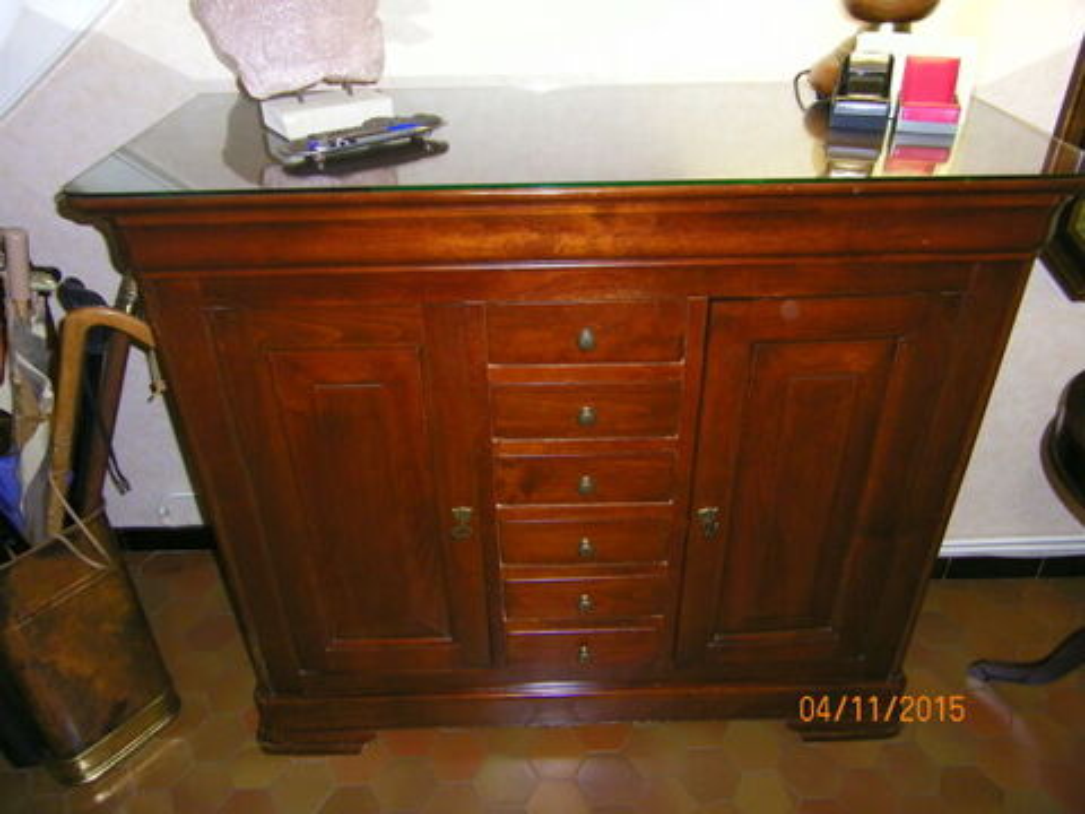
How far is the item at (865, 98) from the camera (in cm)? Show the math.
Edge pixels: (860, 53), (860, 133)
Physical span ~ 11.1 cm
Span in pixels = 133 - 53 = 80 px
Focal length ~ 880 px
Distance = focal length * physical span / span in pixels = 880 * 11.1 / 80 = 122.1 cm
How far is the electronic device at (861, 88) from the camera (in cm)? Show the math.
Edge pixels: (861, 53), (861, 133)
Physical span ~ 11.1 cm
Span in pixels = 133 - 53 = 80 px
Distance = focal length * physical span / span in pixels = 880 * 11.1 / 80 = 122.1 cm
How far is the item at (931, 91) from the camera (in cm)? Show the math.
Edge pixels: (927, 55), (927, 136)
Physical span ~ 11.0 cm
Span in pixels = 136 - 55 = 81 px
Distance = focal length * physical span / span in pixels = 880 * 11.0 / 81 = 119.5 cm
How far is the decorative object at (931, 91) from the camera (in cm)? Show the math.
Edge pixels: (927, 55), (927, 136)
Physical span ~ 11.0 cm
Span in pixels = 136 - 55 = 81 px
Distance = focal length * physical span / span in pixels = 880 * 11.0 / 81 = 119.5 cm
